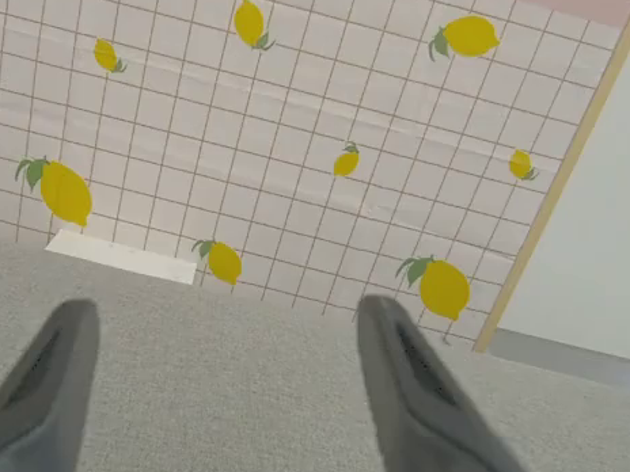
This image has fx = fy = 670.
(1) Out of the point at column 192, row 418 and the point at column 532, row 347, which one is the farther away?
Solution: the point at column 532, row 347
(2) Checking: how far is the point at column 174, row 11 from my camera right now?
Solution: 86.1cm
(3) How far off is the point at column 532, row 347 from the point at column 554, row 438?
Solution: 91.7cm
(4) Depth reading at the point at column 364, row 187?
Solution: 97.6cm
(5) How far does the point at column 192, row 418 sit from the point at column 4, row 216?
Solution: 75.9cm
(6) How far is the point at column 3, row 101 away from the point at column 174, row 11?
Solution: 27.4cm
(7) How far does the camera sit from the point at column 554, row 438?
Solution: 42.5cm
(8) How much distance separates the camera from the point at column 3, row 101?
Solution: 88.8cm
